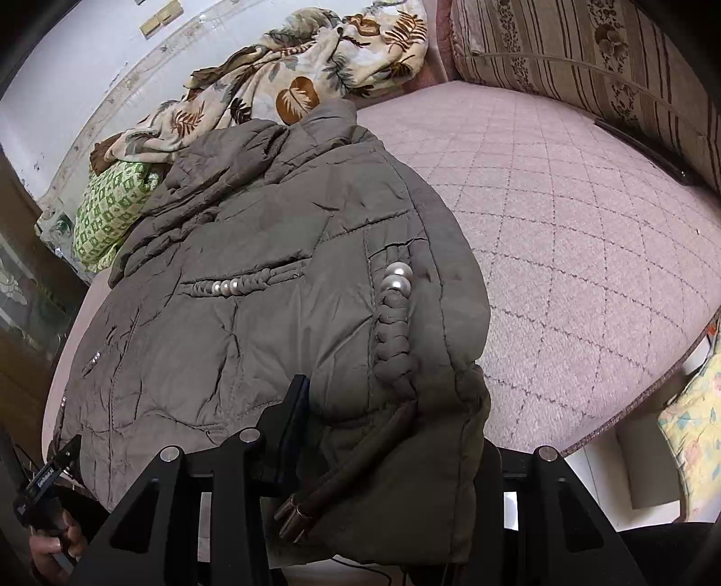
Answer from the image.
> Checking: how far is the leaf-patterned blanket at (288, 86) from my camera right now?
approximately 48.7cm
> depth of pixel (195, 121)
approximately 53.3cm
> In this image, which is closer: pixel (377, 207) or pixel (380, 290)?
pixel (380, 290)
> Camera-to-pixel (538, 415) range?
approximately 9.3cm
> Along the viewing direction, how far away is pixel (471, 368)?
approximately 7.9cm
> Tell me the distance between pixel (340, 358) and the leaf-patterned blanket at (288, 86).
approximately 69.3cm
